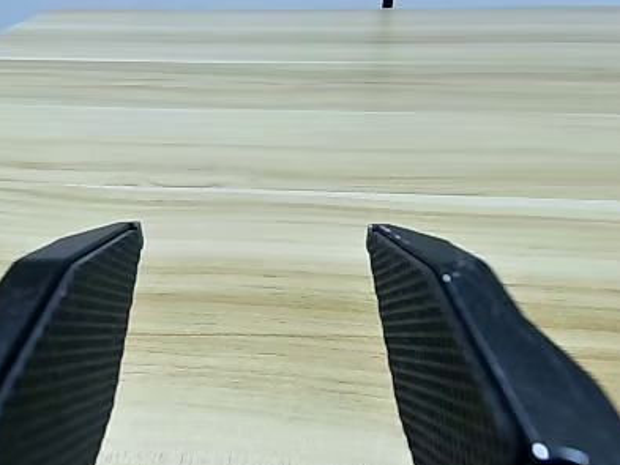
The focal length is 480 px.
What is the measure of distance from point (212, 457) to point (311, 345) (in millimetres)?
55

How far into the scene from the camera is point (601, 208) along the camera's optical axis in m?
0.268

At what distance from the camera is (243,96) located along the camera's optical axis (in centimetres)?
40.5

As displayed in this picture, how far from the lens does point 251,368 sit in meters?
0.174

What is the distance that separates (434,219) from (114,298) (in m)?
0.200

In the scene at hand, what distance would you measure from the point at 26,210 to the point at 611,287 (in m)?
0.289

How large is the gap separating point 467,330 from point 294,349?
0.412ft

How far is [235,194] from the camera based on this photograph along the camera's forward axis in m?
0.273

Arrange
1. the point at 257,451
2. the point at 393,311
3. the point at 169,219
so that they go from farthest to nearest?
the point at 169,219, the point at 257,451, the point at 393,311

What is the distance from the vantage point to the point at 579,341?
0.623 ft

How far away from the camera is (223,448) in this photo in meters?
0.149

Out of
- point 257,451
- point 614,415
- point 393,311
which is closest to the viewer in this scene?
point 614,415

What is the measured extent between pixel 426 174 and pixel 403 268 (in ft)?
0.739

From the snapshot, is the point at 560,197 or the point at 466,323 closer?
the point at 466,323

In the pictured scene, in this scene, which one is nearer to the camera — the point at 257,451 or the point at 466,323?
the point at 466,323

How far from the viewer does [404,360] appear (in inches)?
3.36

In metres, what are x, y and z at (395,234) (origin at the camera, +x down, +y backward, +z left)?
(0.000, -0.091, -0.016)

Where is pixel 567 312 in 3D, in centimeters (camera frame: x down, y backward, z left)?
(3.2, -20.2, -10.2)

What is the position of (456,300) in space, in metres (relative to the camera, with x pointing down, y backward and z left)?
(0.009, -0.067, -0.020)

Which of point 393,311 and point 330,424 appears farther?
point 330,424

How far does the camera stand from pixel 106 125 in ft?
1.162

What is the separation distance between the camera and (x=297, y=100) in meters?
0.401
